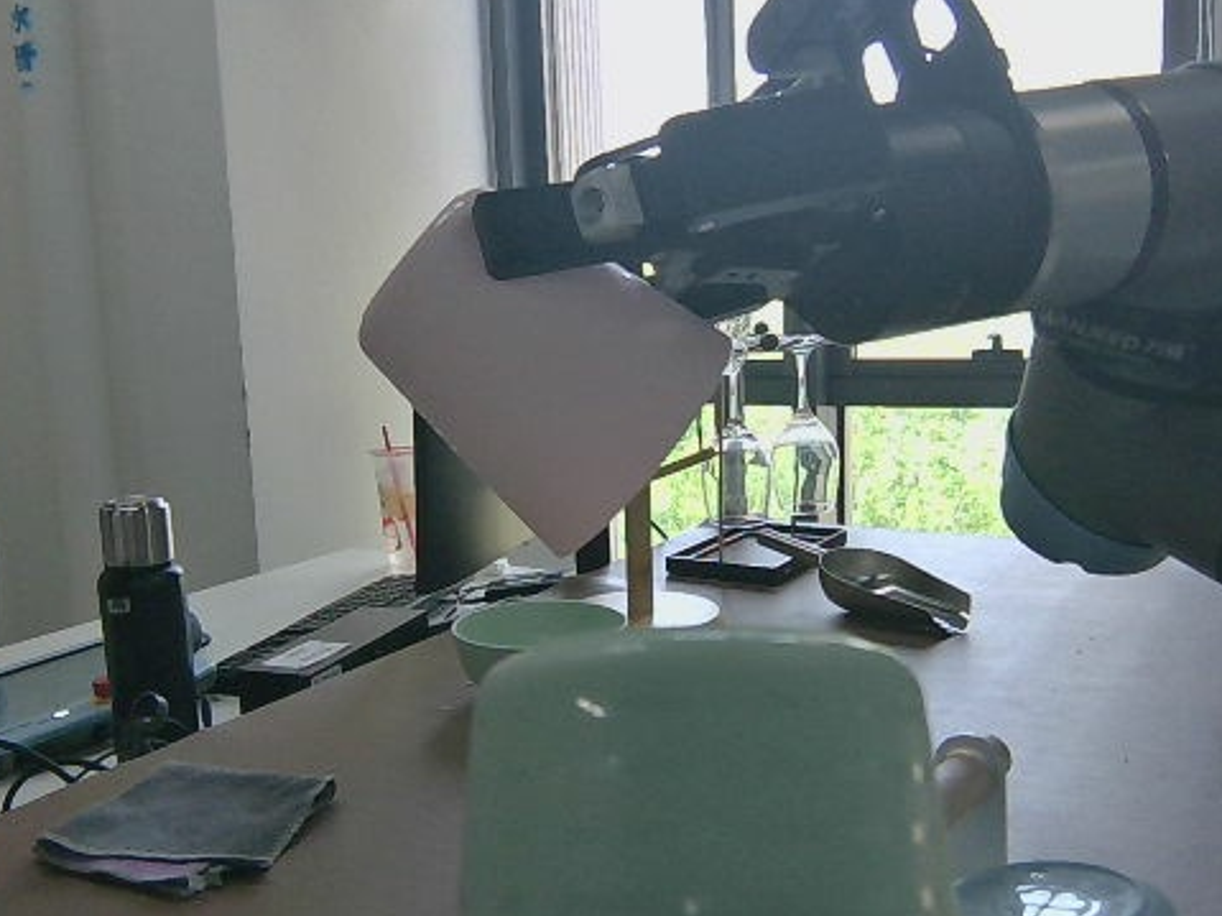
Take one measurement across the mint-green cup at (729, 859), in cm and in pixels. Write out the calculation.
Real span ≈ 5.1 cm
Edge pixels: (465, 859), (945, 859)
Span in the image = 945 - 465 = 480 px
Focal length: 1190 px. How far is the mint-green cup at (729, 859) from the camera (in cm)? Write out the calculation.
Depth = focal length × real span / span in the image = 1190 × 5.1 / 480 = 12.6 cm
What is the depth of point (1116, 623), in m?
1.04
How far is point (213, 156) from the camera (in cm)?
242.2
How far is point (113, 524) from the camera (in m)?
1.01
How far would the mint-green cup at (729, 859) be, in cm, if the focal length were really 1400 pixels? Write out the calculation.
Depth = focal length × real span / span in the image = 1400 × 5.1 / 480 = 14.9 cm
